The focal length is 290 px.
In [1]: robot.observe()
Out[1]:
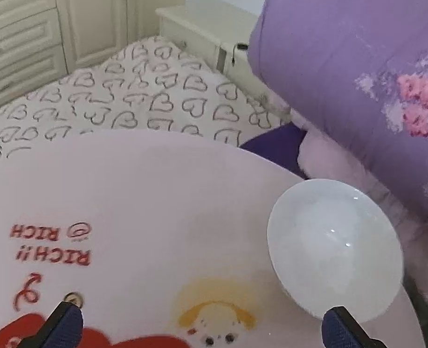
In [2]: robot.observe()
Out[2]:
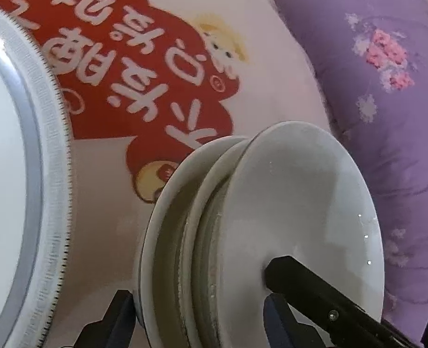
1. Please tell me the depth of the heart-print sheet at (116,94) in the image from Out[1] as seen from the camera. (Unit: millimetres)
1059 mm.
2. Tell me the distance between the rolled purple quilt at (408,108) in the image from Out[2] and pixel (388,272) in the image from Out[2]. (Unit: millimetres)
328 mm.
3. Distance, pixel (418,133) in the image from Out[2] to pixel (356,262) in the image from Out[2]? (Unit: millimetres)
408 mm.
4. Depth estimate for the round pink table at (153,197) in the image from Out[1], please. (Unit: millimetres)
291 mm.
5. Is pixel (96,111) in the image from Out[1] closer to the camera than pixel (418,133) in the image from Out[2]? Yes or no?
No.
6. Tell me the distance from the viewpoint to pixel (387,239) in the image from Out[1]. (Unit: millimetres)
214 mm.
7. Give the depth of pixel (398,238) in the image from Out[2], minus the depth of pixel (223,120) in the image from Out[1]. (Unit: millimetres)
-476 mm.
